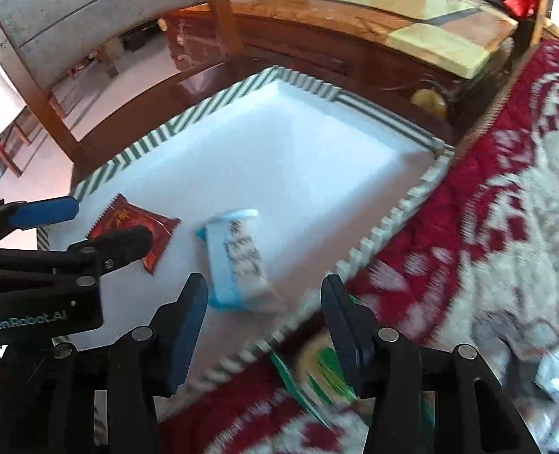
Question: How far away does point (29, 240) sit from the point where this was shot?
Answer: About 33.5 in from the camera.

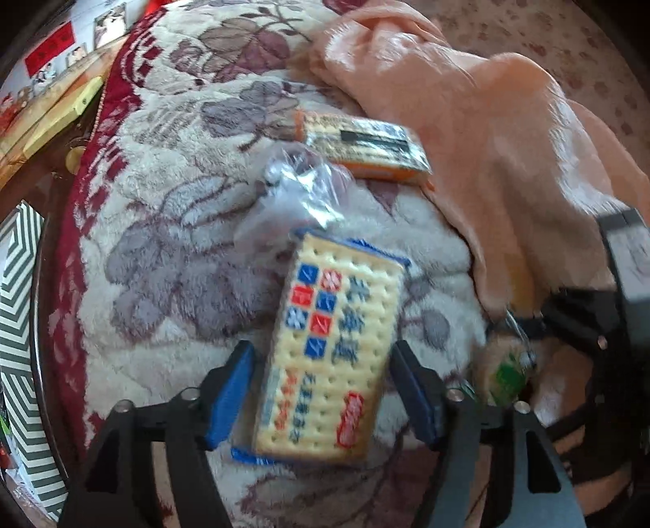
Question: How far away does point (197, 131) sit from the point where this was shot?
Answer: About 6.9 in from the camera.

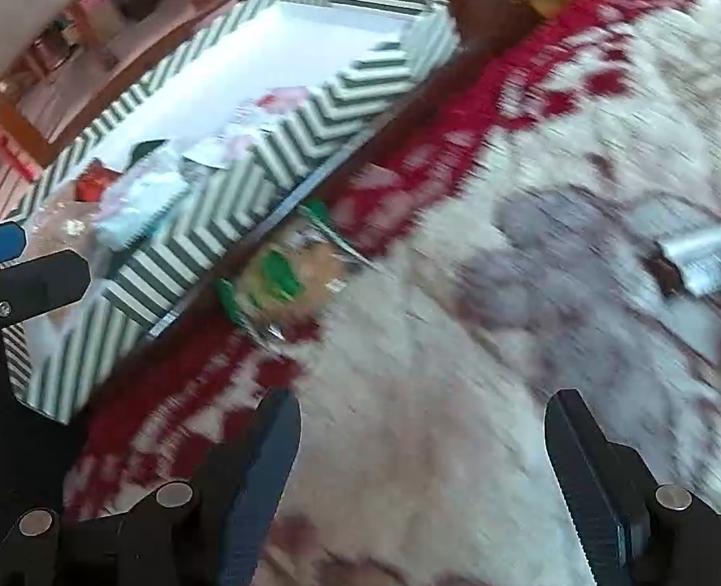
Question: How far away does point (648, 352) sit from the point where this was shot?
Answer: About 6.3 in from the camera.

